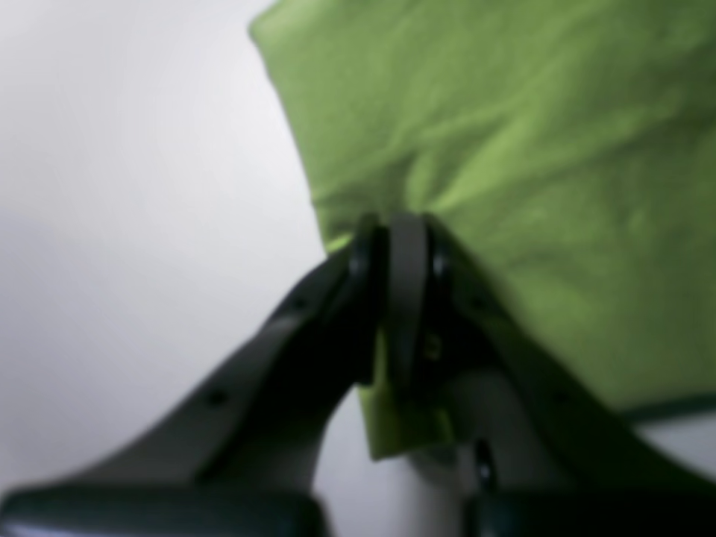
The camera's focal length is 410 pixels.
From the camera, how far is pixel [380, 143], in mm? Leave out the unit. 120
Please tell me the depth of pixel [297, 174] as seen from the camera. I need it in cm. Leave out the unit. 15
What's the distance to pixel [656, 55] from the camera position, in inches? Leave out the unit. 4
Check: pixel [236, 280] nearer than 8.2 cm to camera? nope
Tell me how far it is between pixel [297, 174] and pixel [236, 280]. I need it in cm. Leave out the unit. 4
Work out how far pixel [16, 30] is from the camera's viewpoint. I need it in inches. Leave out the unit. 8
